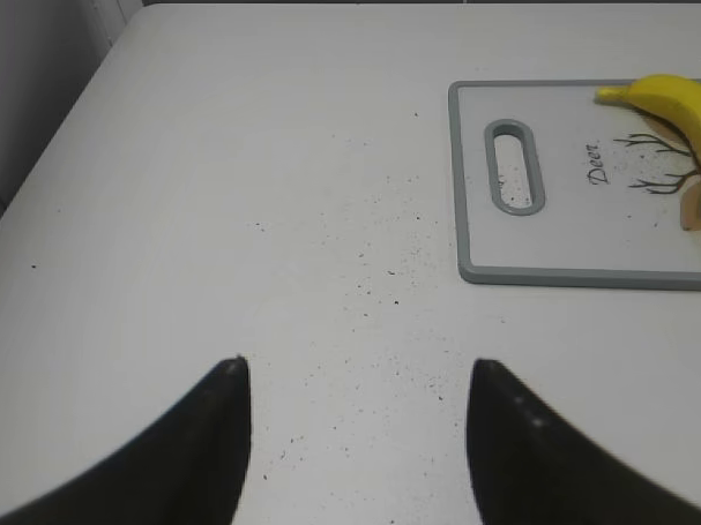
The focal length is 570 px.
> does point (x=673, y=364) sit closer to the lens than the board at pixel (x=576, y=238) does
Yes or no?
Yes.
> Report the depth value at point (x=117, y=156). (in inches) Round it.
19 inches.
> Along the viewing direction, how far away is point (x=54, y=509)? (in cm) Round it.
7 centimeters.
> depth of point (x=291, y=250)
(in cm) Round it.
42 centimeters.
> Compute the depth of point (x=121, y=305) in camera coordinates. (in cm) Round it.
40 centimeters.
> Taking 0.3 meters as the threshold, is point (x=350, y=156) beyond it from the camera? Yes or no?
Yes.
